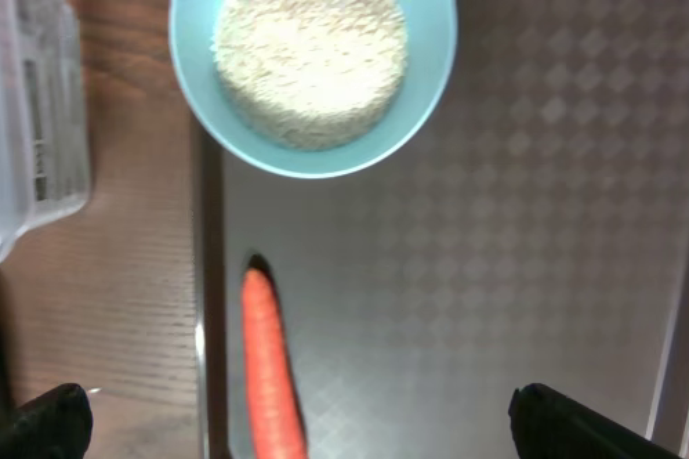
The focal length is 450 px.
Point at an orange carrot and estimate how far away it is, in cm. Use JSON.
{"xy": [278, 436], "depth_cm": 24.8}
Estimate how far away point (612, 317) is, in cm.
26.9
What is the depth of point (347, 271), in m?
0.257
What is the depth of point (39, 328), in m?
0.258
